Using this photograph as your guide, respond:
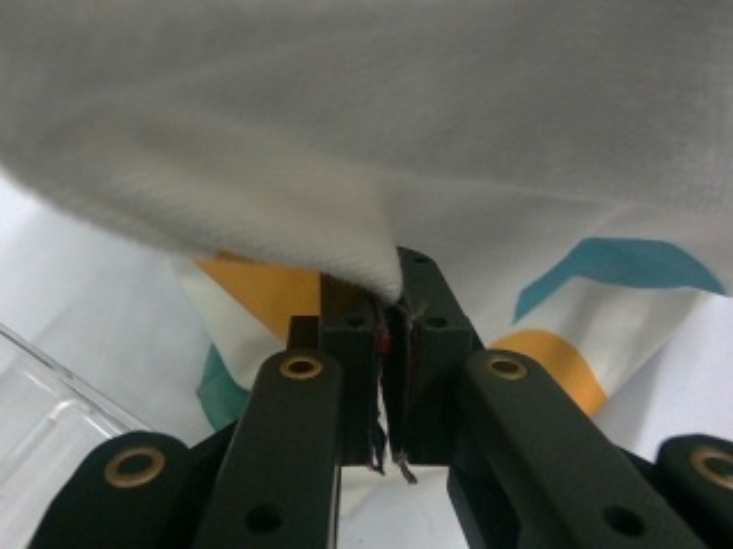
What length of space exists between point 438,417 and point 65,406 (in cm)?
18.3

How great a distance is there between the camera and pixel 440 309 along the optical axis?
8.6 centimetres

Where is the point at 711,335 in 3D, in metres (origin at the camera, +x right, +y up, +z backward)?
(0.144, -0.025, -0.218)

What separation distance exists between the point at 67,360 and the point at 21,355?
0.074ft

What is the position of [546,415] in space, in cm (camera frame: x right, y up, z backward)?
(2.3, -1.8, -6.6)

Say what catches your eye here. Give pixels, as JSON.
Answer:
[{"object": "white fabric", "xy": [324, 147]}]

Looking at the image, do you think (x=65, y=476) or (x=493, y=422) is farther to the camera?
(x=65, y=476)

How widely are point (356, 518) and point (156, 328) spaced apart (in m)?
0.118

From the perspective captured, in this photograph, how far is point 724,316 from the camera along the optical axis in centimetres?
22.2

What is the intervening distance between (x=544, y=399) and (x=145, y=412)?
0.581 ft

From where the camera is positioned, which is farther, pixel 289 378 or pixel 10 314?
pixel 10 314

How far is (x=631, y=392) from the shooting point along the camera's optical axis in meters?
0.206

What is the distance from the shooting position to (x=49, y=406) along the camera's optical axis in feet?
0.650

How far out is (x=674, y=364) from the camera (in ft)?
0.696

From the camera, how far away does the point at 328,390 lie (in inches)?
2.71

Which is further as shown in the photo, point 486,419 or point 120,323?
point 120,323

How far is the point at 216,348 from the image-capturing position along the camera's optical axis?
0.199 metres

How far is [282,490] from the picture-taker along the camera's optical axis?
52mm
